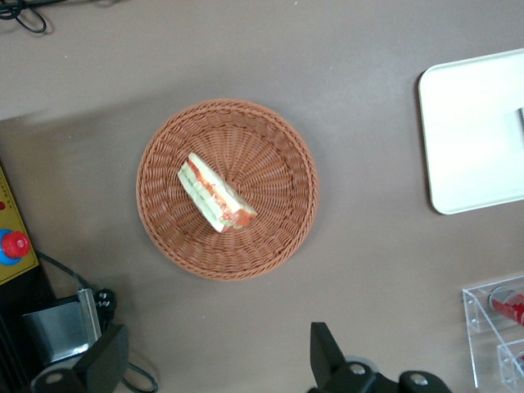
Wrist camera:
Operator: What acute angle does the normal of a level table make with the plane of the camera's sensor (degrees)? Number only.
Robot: 83
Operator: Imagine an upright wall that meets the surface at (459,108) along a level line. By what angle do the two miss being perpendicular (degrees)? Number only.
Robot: 1
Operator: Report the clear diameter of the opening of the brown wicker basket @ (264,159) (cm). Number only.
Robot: 27.4
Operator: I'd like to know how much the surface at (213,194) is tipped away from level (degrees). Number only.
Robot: 44
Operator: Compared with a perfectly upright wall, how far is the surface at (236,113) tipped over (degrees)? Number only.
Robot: 27
